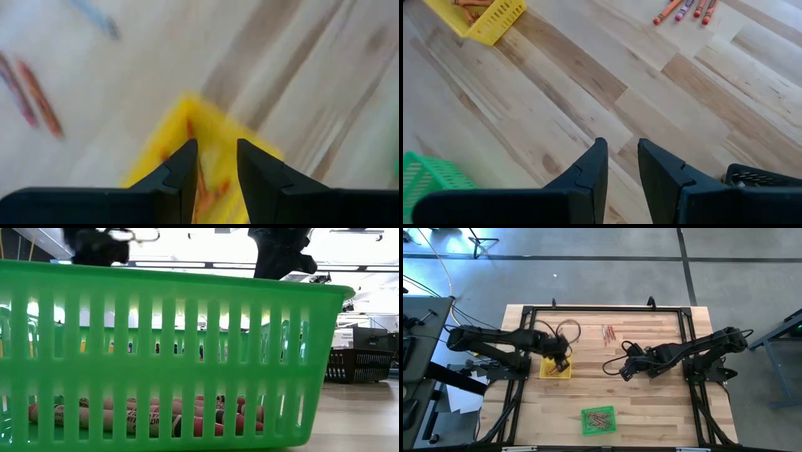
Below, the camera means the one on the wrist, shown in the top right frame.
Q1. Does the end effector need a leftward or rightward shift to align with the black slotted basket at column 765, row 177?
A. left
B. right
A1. B

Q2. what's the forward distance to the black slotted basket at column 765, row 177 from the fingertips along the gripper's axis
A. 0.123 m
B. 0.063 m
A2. B

